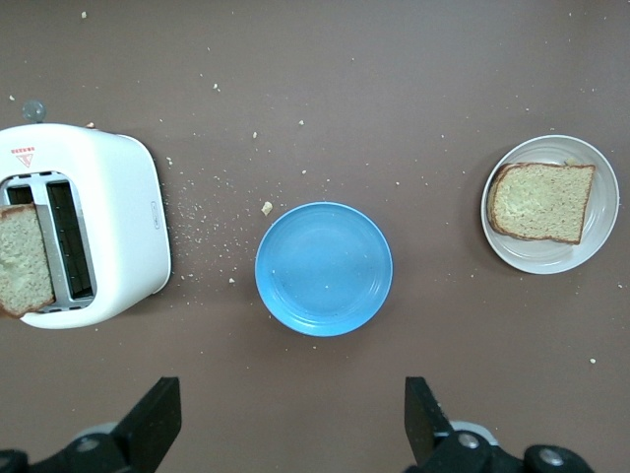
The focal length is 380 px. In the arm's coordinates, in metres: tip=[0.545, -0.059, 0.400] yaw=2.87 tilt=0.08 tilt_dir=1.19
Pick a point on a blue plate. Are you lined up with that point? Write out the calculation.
Blue plate: at (325, 268)
Going straight down, the gripper lands at: (313, 236)
Gap right in the image ≈ 0.017 m
Gap up in the image ≈ -0.048 m
Image right, in the arm's axes = (cos(yaw), sin(yaw)) = (cos(2.87), sin(2.87)) = (-0.963, 0.268)
Image up, in the arm's axes = (-sin(yaw), cos(yaw)) = (-0.268, -0.963)
Move = gap right × image right + gap up × image up = 0.017 × (-0.963, 0.268) + (-0.048) × (-0.268, -0.963) = (-0.004, 0.051) m
Goal = tip + move = (0.545, -0.059) + (-0.004, 0.051) = (0.541, -0.008) m
Distance to move = √((-0.004)² + 0.051²) = 0.051 m
Lined up (within 0.02 m)? 0.051 ≥ 0.02, so no
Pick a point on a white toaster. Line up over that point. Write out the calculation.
White toaster: at (91, 182)
Going straight down, the gripper lands at: (313, 236)
Gap right in the image ≈ -0.228 m
Gap up in the image ≈ 0.086 m
Image right, in the arm's axes = (cos(yaw), sin(yaw)) = (cos(2.87), sin(2.87)) = (-0.963, 0.268)
Image up, in the arm's axes = (-sin(yaw), cos(yaw)) = (-0.268, -0.963)
Move = gap right × image right + gap up × image up = -0.228 × (-0.963, 0.268) + 0.086 × (-0.268, -0.963) = (0.197, -0.144) m
Goal = tip + move = (0.545, -0.059) + (0.197, -0.144) = (0.742, -0.203) m
Distance to move = √(0.197² + (-0.144)²) = 0.244 m
Already lined up (within 0.02 m)? 0.244 ≥ 0.02, so no
